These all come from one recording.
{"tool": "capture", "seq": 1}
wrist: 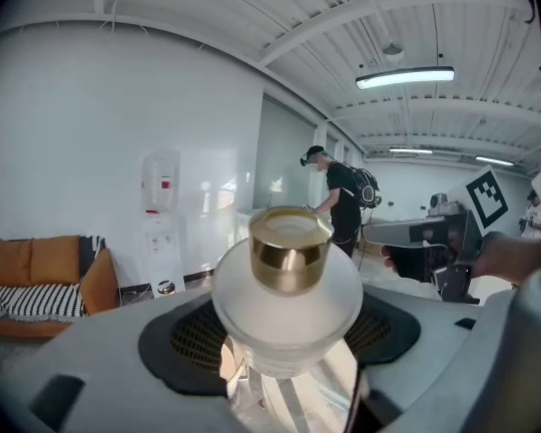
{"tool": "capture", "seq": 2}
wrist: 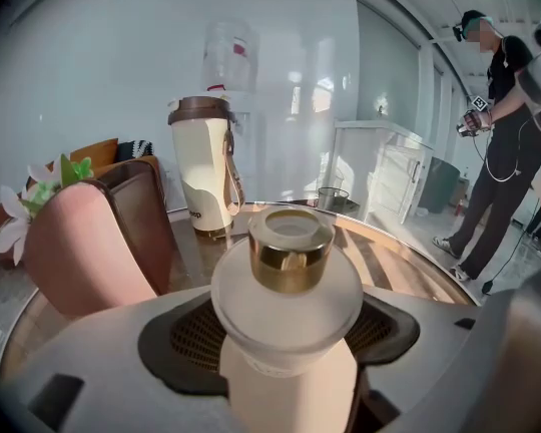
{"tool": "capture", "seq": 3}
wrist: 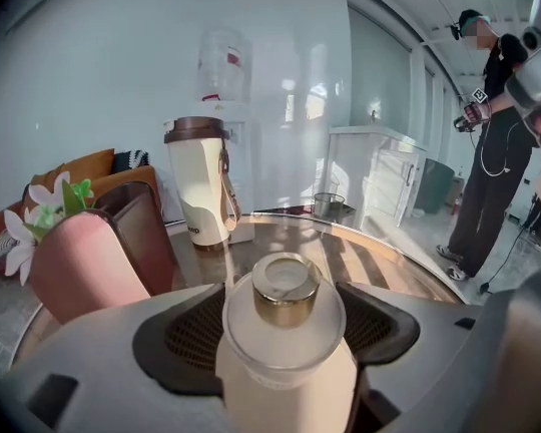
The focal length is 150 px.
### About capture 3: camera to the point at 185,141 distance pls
0.16 m

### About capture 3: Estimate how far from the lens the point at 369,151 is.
0.83 m

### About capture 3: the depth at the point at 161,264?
0.15 m

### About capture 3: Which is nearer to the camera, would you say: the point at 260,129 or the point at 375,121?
The point at 260,129

